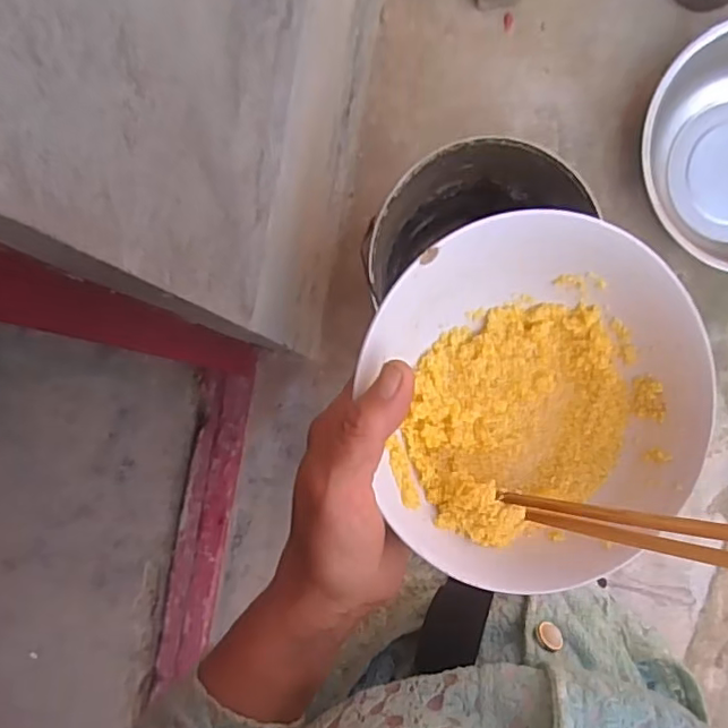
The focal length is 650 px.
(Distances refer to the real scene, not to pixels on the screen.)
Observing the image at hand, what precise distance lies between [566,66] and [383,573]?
109.1cm

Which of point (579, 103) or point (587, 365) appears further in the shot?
point (579, 103)

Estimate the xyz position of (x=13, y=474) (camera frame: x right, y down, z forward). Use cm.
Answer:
(-57.3, 20.6, 115.7)

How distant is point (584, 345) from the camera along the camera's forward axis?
30.3cm

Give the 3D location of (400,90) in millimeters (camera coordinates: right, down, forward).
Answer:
(75, -414, 1176)

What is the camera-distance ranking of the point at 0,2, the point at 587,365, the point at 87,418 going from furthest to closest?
the point at 87,418 > the point at 0,2 > the point at 587,365

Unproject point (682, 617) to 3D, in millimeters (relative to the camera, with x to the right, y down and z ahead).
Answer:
(627, 496, 1115)

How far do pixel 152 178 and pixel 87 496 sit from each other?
2.504 feet

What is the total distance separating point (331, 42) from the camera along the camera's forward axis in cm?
96.1

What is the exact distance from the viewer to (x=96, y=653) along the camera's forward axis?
3.579 feet

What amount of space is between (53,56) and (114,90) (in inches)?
2.46

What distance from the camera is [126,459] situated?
1141mm

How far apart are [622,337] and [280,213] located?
62.5cm

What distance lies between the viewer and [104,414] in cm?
113.1

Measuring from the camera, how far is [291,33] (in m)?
0.805

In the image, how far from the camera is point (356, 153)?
1.160m

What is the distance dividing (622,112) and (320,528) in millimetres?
1091

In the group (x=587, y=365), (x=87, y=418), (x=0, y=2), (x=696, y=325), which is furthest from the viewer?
(x=87, y=418)

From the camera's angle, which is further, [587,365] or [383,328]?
[587,365]

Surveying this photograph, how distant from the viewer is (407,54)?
1.177 meters

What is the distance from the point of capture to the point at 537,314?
12.01 inches

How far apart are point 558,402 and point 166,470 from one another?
3.141 feet
